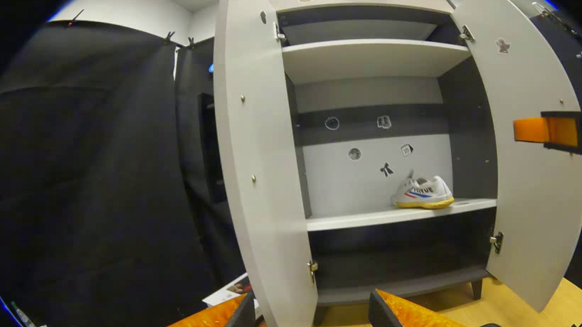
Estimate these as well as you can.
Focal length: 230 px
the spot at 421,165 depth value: 62.5 cm
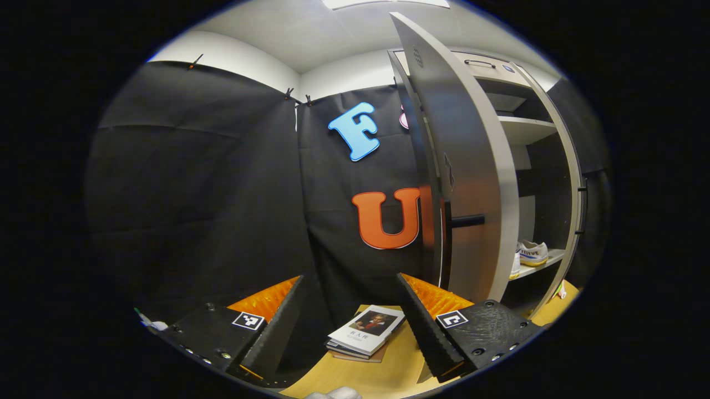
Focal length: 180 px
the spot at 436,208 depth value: 30.9 cm
